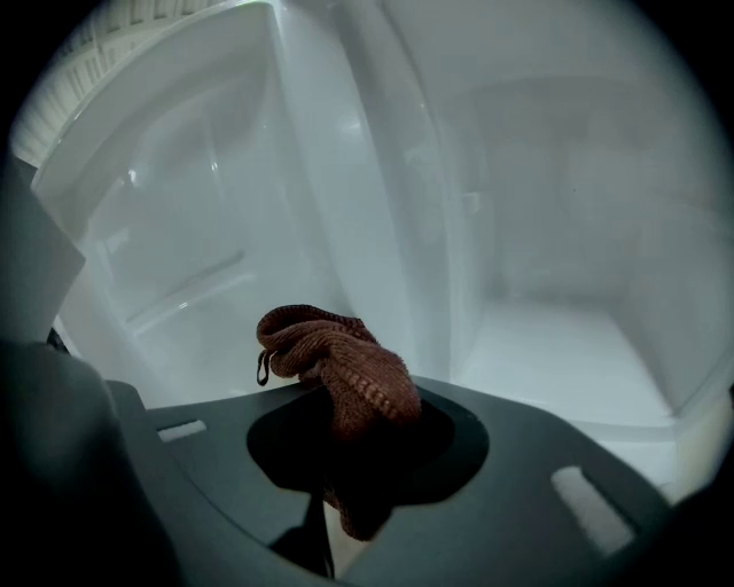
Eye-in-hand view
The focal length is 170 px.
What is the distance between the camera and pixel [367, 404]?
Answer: 6.7 centimetres
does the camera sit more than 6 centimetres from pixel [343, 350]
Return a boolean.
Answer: true
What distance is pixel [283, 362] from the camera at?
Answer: 9.0 centimetres
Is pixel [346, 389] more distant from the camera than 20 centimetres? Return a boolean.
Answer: false
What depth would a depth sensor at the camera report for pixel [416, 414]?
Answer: 6.3 centimetres
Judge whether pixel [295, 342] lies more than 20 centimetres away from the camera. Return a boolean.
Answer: false
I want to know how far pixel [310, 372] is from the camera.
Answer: 8.8 centimetres
